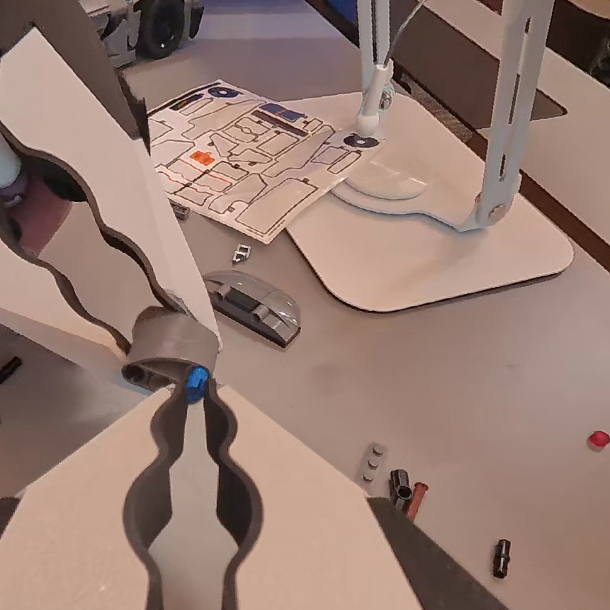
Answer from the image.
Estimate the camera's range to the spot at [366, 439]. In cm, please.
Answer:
27.5
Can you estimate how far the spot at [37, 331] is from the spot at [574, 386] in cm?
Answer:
27.7
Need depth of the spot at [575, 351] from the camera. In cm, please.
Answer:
35.0
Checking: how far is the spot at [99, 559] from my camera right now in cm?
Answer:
7.2
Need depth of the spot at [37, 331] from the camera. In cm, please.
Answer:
16.0
